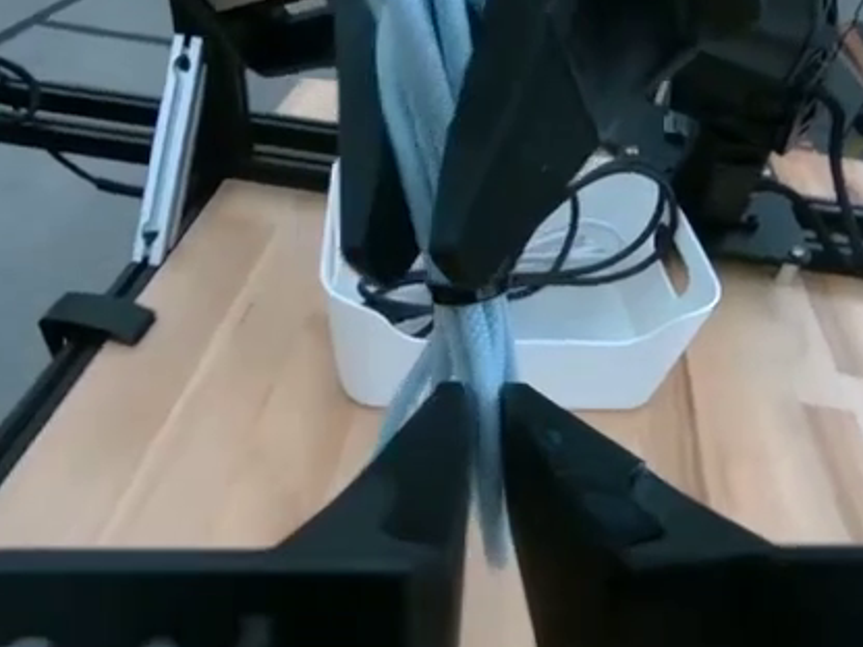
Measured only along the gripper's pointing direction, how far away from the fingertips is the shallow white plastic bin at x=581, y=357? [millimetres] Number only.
202

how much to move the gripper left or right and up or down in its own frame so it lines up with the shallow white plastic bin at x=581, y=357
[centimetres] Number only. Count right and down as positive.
(+6.5, +9.1)

